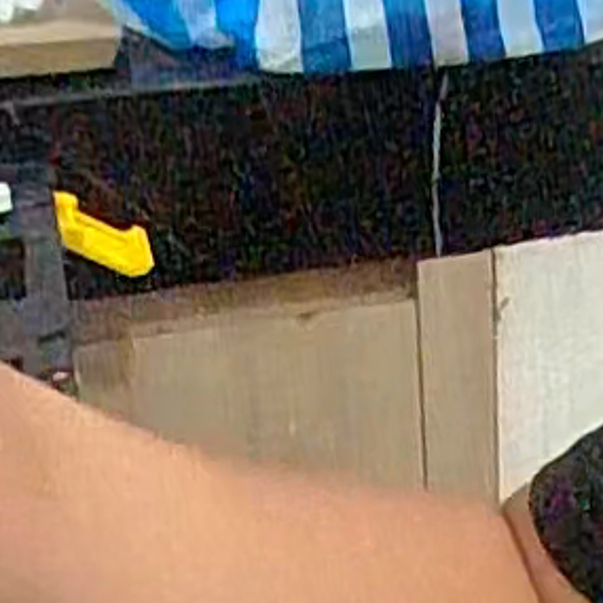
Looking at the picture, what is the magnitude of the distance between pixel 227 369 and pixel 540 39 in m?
0.291

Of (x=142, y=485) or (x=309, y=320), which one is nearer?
(x=142, y=485)

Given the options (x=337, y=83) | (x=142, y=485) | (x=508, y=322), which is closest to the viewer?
(x=142, y=485)

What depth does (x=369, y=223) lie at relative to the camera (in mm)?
869

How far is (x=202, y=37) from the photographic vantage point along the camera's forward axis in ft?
2.694

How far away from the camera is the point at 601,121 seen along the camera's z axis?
87.3 centimetres

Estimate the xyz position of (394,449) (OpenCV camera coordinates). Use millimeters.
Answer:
(68, 108, 935)

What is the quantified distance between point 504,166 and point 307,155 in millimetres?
139

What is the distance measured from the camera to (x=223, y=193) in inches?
32.76

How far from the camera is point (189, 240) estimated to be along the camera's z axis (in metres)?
0.819

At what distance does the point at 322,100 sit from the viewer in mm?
784

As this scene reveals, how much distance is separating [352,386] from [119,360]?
0.542ft

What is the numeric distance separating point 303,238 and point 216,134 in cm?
10.4

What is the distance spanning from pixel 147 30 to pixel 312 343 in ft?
0.739

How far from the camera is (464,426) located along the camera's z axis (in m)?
0.910

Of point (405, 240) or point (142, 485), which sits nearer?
point (142, 485)

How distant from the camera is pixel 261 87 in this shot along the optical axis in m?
0.771

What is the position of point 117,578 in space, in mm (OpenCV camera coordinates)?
(-41, 61, 285)

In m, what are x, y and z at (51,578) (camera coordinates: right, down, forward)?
(-0.054, 0.060, 0.278)

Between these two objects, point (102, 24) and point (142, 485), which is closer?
point (142, 485)

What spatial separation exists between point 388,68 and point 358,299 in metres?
0.155

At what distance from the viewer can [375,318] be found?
861mm

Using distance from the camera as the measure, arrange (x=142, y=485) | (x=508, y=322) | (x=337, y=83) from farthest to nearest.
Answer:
(x=508, y=322), (x=337, y=83), (x=142, y=485)
